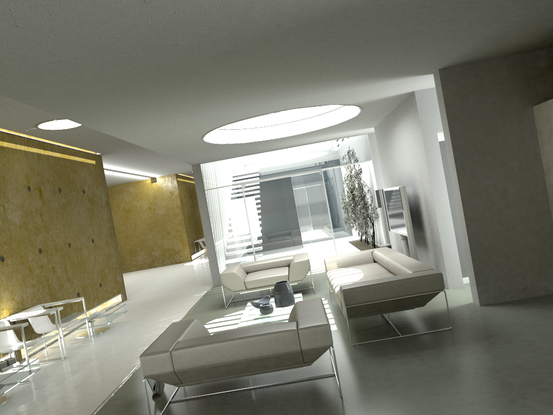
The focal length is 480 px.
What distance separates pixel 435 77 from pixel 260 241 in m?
5.85

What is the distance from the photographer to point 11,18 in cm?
246

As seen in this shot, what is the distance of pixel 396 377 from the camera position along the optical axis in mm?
3816

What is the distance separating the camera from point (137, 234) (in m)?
17.8

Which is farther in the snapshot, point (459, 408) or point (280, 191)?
point (280, 191)

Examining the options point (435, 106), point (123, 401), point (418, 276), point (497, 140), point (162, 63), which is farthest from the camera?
point (435, 106)

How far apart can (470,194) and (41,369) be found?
5605mm

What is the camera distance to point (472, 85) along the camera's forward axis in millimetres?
5364

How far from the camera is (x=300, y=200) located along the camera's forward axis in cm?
1042

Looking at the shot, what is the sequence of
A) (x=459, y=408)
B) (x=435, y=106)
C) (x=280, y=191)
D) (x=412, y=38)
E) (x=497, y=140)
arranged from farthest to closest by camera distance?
(x=280, y=191)
(x=435, y=106)
(x=497, y=140)
(x=412, y=38)
(x=459, y=408)

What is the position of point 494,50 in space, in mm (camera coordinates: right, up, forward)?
(2265, 1627, 4966)

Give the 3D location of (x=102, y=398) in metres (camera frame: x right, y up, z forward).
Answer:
(-1.65, -1.81, 4.54)

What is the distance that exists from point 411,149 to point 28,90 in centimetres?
520

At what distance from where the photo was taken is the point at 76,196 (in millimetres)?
9214

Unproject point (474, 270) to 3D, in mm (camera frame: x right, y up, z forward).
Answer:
(2231, -707, 5384)

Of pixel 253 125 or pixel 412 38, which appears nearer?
pixel 412 38

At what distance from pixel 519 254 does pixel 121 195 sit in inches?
594

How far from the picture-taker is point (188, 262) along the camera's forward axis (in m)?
17.4

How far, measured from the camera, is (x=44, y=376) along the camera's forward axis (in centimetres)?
565

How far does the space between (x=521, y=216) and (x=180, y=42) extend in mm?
4197

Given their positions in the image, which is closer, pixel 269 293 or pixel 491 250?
pixel 491 250

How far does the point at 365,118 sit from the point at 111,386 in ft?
18.6

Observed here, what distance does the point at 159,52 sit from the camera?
331cm
